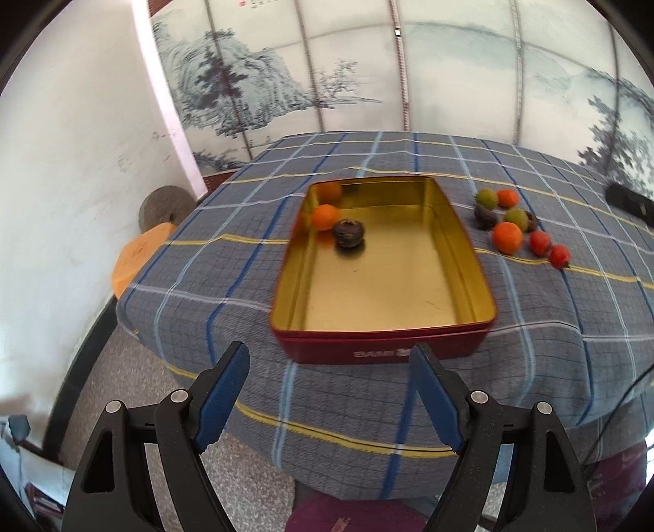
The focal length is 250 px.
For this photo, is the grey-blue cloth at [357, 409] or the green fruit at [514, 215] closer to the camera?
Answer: The grey-blue cloth is closer to the camera.
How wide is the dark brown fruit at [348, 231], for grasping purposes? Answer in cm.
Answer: Around 3.7 centimeters, I'd say.
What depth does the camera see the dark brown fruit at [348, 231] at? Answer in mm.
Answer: Looks like 287 millimeters.
